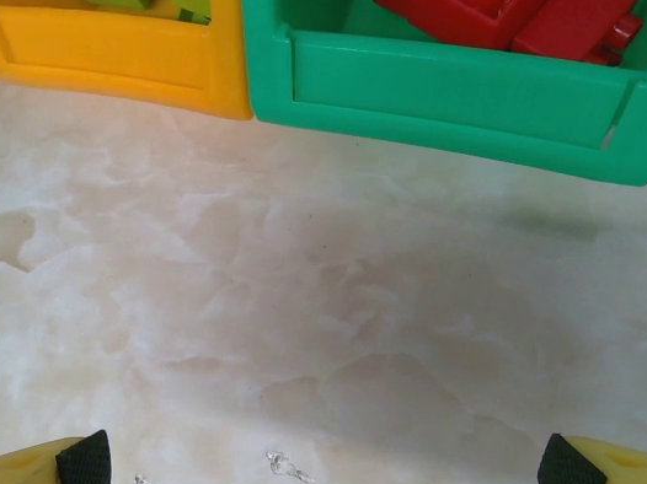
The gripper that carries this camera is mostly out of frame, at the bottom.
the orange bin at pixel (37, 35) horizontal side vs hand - left
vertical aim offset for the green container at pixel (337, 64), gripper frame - up by 7 centimeters
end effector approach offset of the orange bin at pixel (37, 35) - 13 centimeters
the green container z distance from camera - 14 centimeters
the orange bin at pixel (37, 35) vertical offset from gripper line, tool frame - up by 8 centimeters
